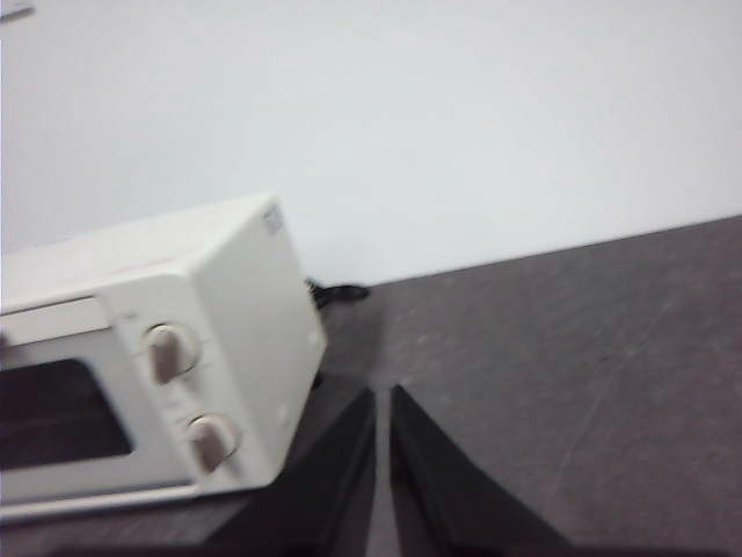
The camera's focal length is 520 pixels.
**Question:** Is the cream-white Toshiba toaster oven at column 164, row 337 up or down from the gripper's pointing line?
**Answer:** Down.

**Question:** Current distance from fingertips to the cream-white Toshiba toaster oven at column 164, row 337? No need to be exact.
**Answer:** Roughly 25 cm.

